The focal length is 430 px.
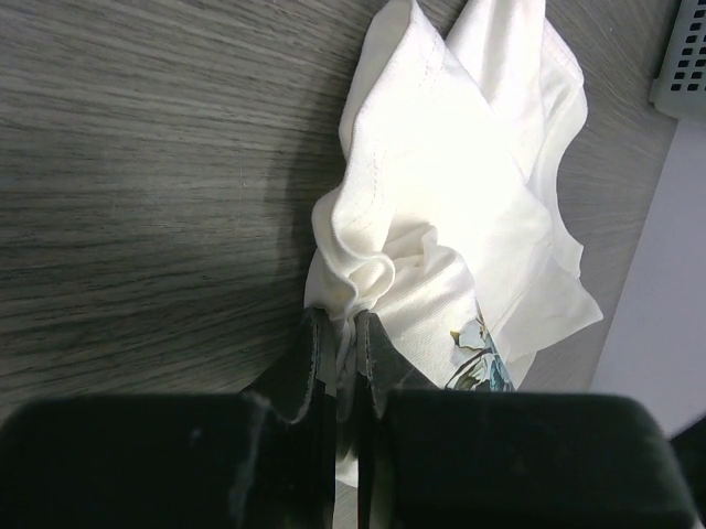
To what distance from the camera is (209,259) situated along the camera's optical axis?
11.8 centimetres

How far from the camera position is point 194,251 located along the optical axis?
0.114m

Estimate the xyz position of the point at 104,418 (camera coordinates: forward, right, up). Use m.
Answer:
(0.033, -0.019, -0.012)

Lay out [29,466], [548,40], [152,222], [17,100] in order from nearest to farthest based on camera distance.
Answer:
[29,466]
[17,100]
[152,222]
[548,40]

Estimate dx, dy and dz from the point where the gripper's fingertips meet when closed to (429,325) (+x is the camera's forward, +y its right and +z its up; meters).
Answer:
(0.004, 0.030, -0.003)

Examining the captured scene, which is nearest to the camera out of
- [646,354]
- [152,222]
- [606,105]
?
[152,222]

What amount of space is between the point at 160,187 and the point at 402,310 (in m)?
0.085

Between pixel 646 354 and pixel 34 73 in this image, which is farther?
pixel 646 354

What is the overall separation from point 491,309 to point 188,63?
203 mm

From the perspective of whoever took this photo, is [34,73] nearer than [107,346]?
Yes

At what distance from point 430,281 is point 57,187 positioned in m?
0.112

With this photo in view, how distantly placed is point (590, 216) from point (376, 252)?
0.345 metres

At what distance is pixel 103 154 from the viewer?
0.092 m

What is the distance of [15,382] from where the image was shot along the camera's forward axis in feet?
0.302

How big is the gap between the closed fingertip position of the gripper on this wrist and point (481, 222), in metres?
0.099

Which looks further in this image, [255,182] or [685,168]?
[685,168]

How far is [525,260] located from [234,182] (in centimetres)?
19.6

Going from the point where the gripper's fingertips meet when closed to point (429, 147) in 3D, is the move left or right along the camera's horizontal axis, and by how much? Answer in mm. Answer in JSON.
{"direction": "right", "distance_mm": 31}

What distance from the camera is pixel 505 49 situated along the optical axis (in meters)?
0.179

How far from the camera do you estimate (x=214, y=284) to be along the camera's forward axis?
122mm

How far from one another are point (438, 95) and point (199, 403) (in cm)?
13.9

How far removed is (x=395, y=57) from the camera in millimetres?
127

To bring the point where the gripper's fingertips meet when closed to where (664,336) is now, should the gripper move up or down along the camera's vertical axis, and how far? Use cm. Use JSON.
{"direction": "down", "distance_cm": 9.3}

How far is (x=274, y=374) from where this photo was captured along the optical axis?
3.48 inches

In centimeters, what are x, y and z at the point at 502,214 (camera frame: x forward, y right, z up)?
(22.1, 7.6, 2.7)

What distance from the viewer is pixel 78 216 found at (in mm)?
92

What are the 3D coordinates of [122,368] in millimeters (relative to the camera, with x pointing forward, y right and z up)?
(109, -59, -26)
